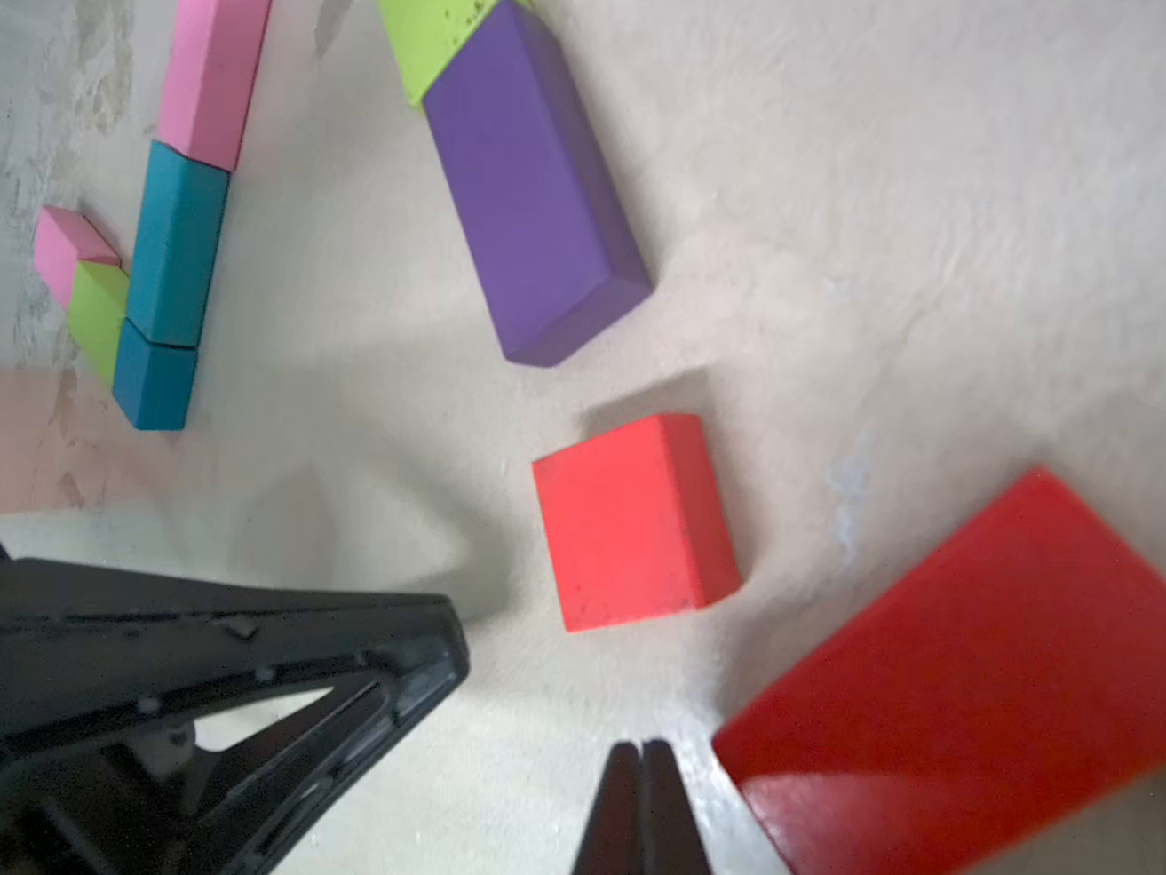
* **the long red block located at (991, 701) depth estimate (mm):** 73
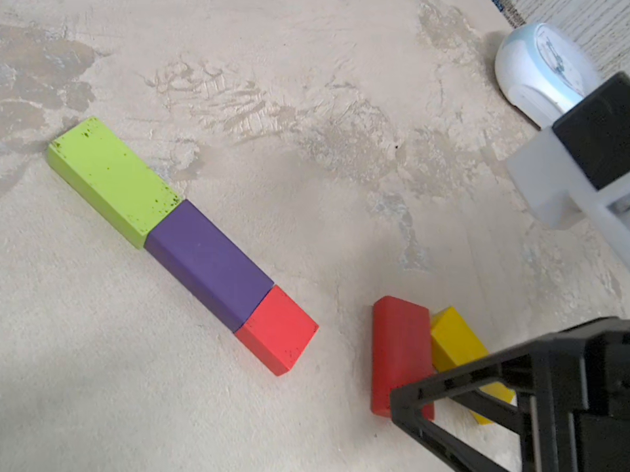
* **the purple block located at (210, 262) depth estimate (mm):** 217
